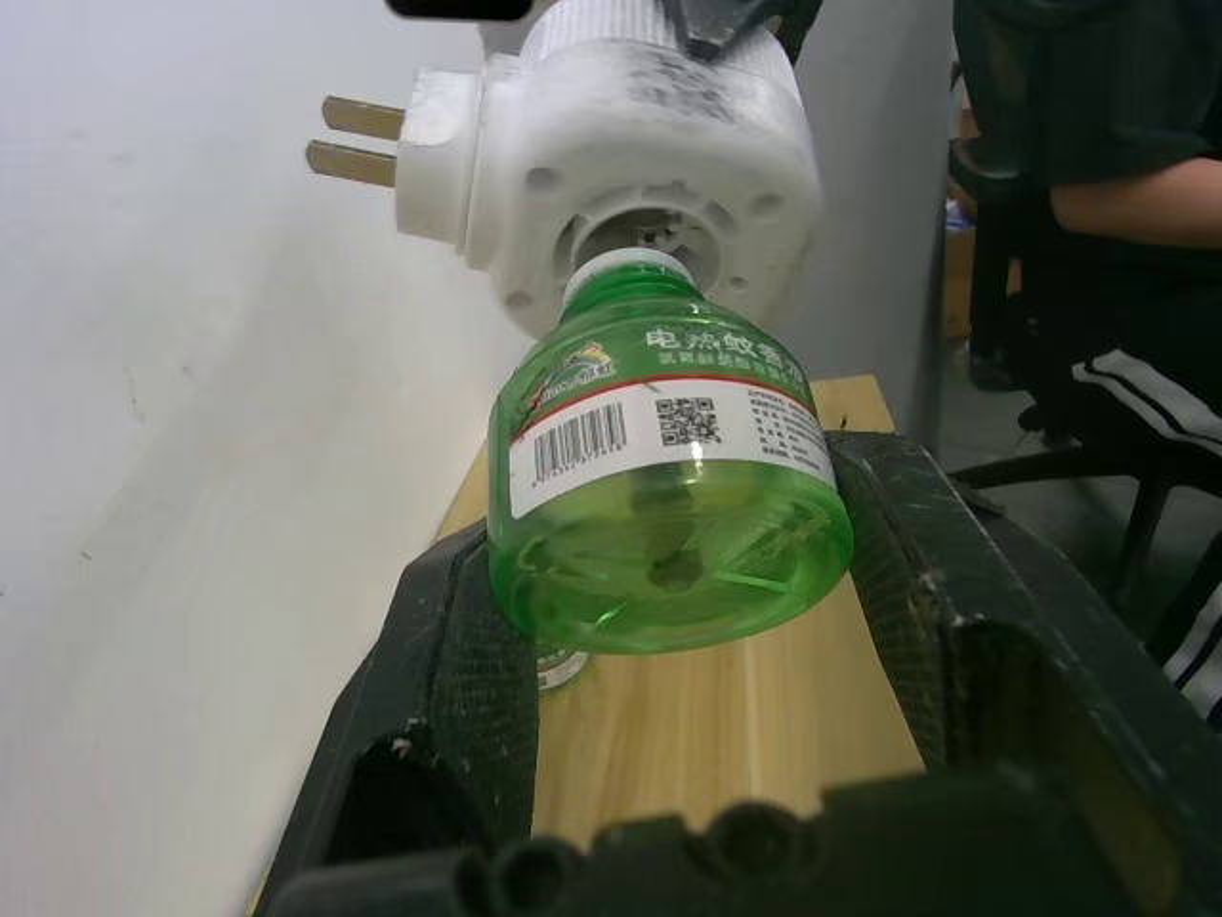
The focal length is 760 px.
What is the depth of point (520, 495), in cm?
7.9
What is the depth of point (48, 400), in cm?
25.0
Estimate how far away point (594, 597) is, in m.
0.084
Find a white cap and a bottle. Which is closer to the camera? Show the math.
White cap: pixel (625, 256), depth ≈ 10.7 cm
Bottle: pixel (669, 514), depth ≈ 7.4 cm
Depths: 7.4 < 10.7
Closer to the camera: bottle
